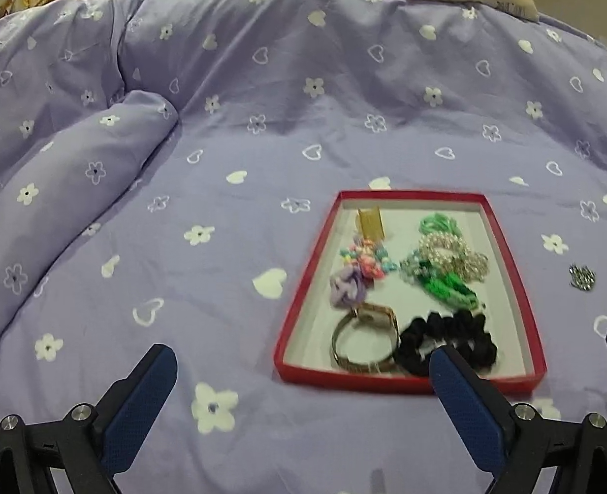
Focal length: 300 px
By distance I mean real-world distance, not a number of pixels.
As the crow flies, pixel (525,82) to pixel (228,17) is 26 inches.
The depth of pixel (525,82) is 18 inches.
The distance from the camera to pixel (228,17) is 20 inches.
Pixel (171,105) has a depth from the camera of 25 inches.
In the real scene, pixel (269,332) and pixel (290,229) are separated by 6 inches, point to point.
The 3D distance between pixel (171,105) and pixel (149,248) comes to 17 inches.
